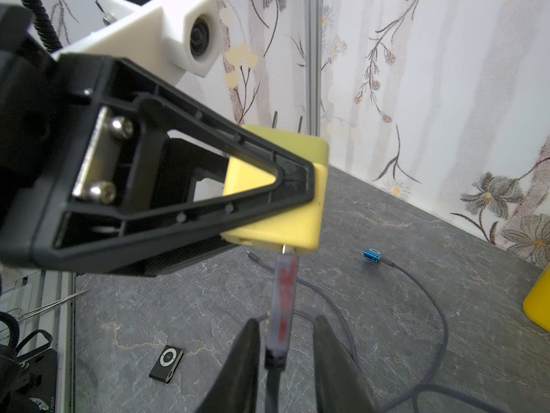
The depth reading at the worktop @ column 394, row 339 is 35 cm.
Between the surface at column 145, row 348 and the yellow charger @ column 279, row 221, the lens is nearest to the yellow charger @ column 279, row 221.
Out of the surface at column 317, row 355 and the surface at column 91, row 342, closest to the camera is the surface at column 317, row 355.
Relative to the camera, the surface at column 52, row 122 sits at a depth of 7 cm.
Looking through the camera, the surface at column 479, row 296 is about 39 cm away.
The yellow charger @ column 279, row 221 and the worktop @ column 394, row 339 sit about 37 cm from each other.
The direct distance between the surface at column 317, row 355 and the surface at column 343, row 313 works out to 36 cm.
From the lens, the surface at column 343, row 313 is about 39 cm away.
